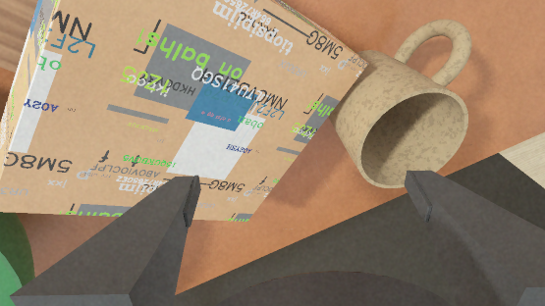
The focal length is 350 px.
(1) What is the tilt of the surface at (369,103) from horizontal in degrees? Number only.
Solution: 87
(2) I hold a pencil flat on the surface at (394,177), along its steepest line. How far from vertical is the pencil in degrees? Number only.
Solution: 2
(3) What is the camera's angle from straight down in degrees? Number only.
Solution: 38
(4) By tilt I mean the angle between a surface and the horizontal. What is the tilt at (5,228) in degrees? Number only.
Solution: 82
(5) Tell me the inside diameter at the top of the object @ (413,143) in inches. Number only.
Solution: 3
